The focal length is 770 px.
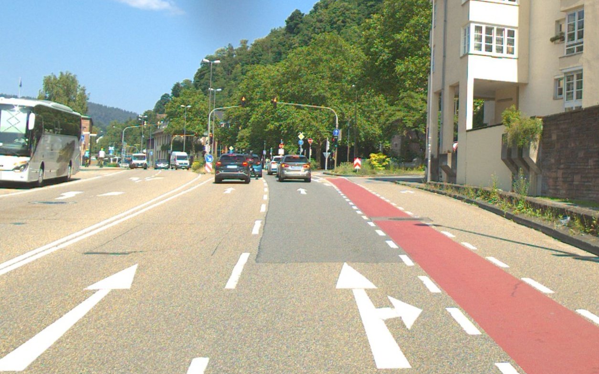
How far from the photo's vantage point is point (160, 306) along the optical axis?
7862 millimetres

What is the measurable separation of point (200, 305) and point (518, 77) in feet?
114

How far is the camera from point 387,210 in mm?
21918

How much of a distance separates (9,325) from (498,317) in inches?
174

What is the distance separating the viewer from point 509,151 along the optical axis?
31.2m

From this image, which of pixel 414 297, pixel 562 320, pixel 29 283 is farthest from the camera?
pixel 29 283

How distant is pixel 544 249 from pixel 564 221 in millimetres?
3279

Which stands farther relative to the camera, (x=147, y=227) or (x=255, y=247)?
(x=147, y=227)

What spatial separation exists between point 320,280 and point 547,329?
3.23m

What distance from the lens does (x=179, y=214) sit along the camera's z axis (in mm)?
19594

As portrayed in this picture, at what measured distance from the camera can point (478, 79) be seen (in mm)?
39450

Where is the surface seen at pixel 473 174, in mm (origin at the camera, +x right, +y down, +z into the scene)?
(8590, -550, 37445)

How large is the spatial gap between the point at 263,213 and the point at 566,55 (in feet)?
71.2

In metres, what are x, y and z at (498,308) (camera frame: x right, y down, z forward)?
(2.00, 1.17, 7.70)

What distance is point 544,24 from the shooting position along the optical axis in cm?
3870

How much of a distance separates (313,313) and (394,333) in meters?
1.02

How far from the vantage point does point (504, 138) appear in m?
31.0

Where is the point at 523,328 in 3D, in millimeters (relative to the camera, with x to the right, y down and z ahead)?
(1984, 1198, 6754)

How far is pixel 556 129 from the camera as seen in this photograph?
90.2ft

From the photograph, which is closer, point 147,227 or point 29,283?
point 29,283

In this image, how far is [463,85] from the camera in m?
39.6

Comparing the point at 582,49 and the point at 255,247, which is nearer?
the point at 255,247

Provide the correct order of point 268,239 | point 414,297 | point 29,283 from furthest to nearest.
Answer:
point 268,239
point 29,283
point 414,297
